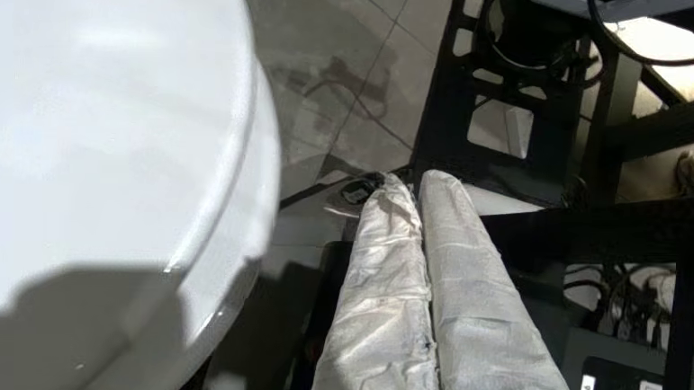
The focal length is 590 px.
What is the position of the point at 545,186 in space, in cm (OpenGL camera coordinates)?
(18.2, 0.8, -52.9)

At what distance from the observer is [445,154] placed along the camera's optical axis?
0.524 metres

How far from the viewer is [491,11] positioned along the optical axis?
21.63 inches

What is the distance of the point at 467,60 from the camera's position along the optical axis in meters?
0.554

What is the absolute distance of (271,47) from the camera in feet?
3.322

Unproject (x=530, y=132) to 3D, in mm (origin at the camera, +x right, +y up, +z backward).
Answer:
(173, 59, -547)

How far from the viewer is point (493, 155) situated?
52.9 cm

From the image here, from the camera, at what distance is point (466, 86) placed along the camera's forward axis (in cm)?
54.8

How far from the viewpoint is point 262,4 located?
101.4 centimetres

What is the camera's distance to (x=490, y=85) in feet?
1.806

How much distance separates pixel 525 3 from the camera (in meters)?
0.486
